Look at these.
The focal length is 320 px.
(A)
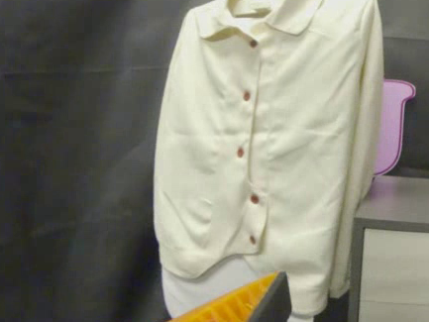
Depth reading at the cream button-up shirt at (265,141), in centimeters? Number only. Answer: 52.2
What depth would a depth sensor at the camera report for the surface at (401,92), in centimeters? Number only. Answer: 70.2
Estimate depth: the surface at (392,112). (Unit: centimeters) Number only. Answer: 72.8
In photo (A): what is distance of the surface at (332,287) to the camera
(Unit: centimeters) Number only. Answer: 50.3
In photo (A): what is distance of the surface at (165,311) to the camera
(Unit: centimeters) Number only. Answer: 85.5
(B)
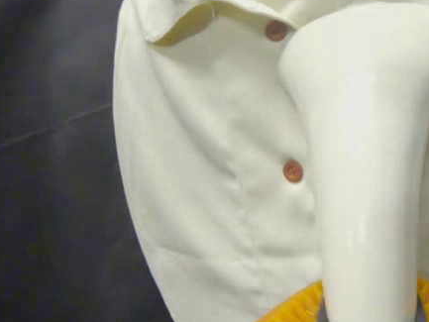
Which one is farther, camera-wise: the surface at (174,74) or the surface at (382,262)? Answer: surface at (174,74)
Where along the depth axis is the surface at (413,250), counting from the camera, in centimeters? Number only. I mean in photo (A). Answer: 37.8
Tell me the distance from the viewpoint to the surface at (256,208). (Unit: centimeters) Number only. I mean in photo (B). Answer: 23.2
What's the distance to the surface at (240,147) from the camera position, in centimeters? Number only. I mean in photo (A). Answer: 54.9
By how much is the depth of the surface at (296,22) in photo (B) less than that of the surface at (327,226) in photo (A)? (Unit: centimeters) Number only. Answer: 27.7
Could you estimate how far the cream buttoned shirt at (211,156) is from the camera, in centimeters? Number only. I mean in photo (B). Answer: 24.9
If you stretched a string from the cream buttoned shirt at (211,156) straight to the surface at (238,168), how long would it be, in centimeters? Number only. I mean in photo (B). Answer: 2.6
